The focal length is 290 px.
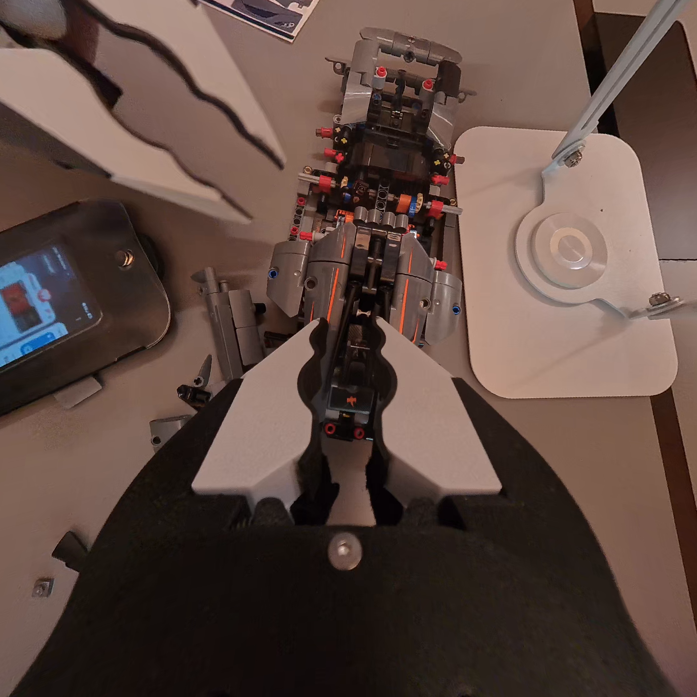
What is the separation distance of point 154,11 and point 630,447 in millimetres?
365

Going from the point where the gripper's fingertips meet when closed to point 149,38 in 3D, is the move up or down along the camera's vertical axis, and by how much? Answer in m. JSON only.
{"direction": "up", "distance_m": 0.108}

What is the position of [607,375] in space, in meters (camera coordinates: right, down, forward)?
(0.197, 0.020, 0.222)

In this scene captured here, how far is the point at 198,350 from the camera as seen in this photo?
202mm

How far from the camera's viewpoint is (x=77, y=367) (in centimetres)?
18.1

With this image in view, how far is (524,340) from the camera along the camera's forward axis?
221mm

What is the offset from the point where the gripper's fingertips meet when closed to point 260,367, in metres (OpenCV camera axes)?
(-0.030, 0.021, -0.055)

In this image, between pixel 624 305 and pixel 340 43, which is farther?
pixel 340 43

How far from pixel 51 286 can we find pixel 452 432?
0.245 metres

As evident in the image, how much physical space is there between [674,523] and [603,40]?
1.396ft

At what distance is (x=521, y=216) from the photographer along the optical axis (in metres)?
0.238

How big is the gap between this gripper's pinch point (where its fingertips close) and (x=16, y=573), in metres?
0.245

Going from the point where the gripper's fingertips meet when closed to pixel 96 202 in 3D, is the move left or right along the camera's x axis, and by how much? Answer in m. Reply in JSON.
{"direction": "left", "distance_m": 0.170}

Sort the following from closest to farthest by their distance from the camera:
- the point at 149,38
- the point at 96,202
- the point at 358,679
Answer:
the point at 358,679
the point at 149,38
the point at 96,202

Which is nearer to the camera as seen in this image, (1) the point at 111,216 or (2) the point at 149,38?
(2) the point at 149,38

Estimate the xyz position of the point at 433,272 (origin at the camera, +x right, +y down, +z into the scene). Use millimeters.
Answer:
(49, -44, 167)

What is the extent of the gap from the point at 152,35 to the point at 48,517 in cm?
25.7

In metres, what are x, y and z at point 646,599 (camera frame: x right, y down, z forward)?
(0.206, 0.173, 0.202)

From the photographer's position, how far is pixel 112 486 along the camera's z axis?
184 millimetres

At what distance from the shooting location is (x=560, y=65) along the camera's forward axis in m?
0.270

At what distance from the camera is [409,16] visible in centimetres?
26.3

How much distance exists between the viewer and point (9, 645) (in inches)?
6.53

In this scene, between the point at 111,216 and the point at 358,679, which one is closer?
the point at 358,679

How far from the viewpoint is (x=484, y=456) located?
2.76 inches

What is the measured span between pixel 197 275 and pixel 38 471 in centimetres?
15.5

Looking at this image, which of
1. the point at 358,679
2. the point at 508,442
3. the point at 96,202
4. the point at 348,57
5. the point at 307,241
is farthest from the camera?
the point at 348,57
